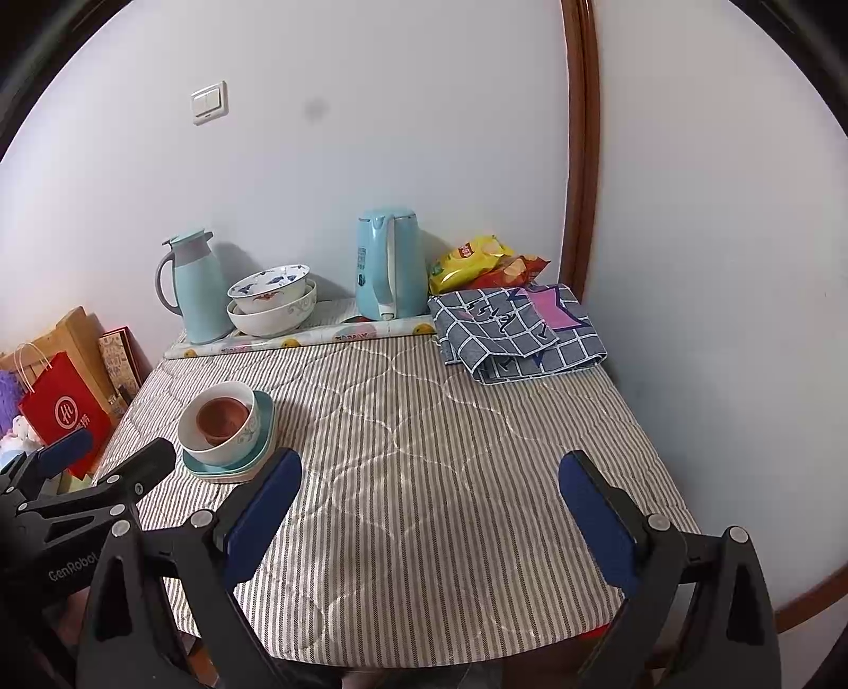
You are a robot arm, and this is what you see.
Horizontally in the photo, is the path from the blue electric kettle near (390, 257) to the brown bowl near (222, 417) to the right or to the left? -> left
right or left: where does the blue electric kettle have to go to get to the white ceramic bowl near (231, 450)? -> left
To bring the brown bowl near (222, 417) to the grey-and-white striped quilted cloth near (428, 539), should the robot move it toward the left or the right side of the image? -> right
Down or up in the picture: which way must the brown bowl near (222, 417) go to end up at the grey-and-white striped quilted cloth near (428, 539)? -> down
Does the blue electric kettle have to move farther from or closer to the camera to get to the brown bowl near (222, 417)? -> closer
Pretend the robot grabs the pale blue jug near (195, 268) and brings it to the blue electric kettle. Does the gripper carry it left or right in the frame? -> right
When the white ceramic bowl near (231, 450) is moved over to the pale blue jug, does it end up farther from the camera or closer to it? -> farther
Determine whether the white ceramic bowl near (231, 450) is down or up from the blue electric kettle in the image. -> down
